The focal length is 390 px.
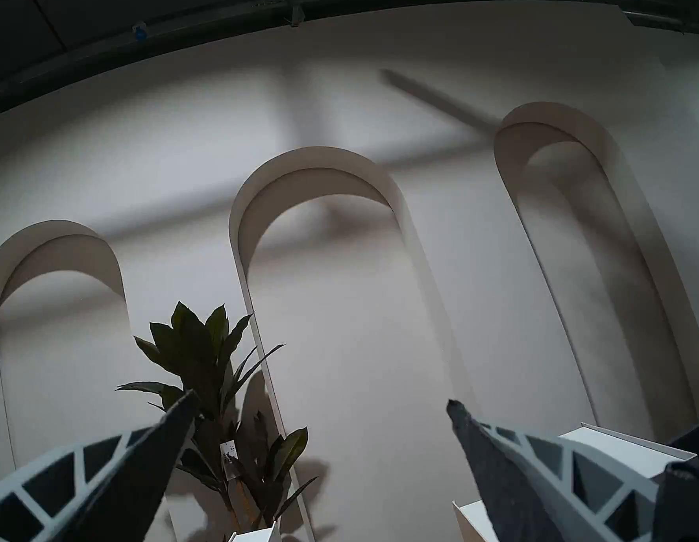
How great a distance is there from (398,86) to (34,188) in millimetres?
1856

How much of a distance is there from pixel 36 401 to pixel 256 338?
3.626 ft

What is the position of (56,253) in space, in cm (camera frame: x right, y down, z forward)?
(-145.5, -11.2, 173.1)

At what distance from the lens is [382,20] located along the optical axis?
2092 millimetres

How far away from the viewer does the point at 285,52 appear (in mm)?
1969

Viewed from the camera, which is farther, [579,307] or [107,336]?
[579,307]

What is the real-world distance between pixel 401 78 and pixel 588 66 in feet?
3.873

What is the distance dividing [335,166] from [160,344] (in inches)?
48.15

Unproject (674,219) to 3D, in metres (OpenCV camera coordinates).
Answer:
(1.713, -0.298, 1.856)

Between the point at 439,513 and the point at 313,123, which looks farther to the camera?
the point at 313,123

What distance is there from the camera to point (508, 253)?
171.2 cm

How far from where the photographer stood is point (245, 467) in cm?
127.9

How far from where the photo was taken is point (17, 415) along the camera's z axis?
4.848 ft

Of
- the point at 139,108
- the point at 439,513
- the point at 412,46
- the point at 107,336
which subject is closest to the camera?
the point at 439,513

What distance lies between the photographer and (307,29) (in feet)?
6.663

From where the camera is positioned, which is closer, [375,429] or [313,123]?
[375,429]

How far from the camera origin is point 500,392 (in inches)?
59.82

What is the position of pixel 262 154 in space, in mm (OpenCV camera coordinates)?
(-396, -545, 1771)

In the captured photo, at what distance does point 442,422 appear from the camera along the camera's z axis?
64.60 inches

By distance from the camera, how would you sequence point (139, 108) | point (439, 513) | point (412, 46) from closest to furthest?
point (439, 513), point (139, 108), point (412, 46)

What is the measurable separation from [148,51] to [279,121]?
887 mm

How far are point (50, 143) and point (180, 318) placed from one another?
136.0cm

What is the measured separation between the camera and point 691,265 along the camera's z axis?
1780 mm
